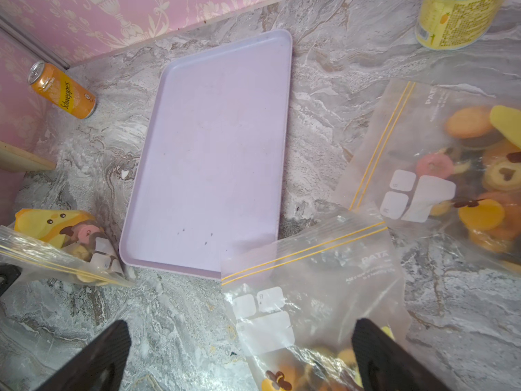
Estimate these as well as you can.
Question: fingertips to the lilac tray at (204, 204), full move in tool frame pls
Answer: Left by 5.4 centimetres / down by 7.5 centimetres / forward by 25.4 centimetres

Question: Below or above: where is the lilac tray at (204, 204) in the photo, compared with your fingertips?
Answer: Above

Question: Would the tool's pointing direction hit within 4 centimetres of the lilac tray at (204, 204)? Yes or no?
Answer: No

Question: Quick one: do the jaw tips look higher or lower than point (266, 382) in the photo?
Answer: Higher

